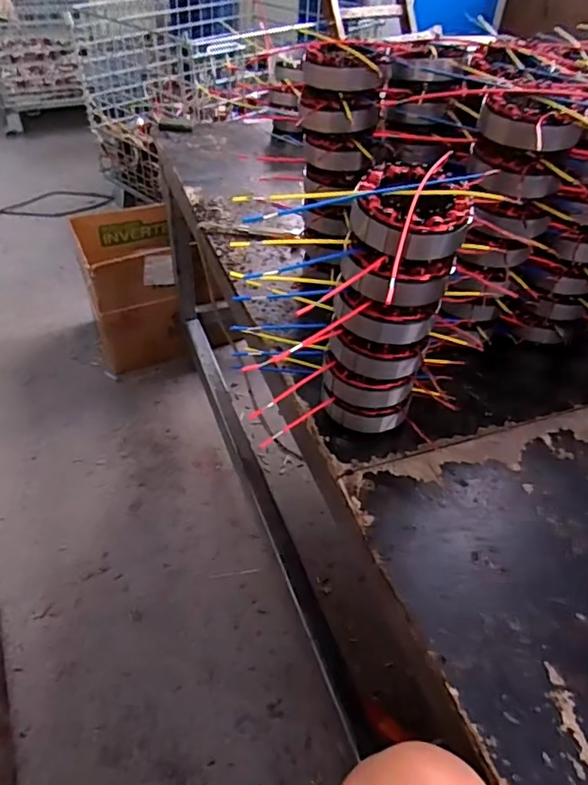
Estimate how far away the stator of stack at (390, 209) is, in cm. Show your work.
Edges: (350, 214), (472, 214)
Real size ≈ 9.3 cm
Apparent size = 472 - 350 = 122 px
Focal length ≈ 560 px
Depth = focal length * real size / apparent size = 560 * 9.3 / 122 = 42.7 cm
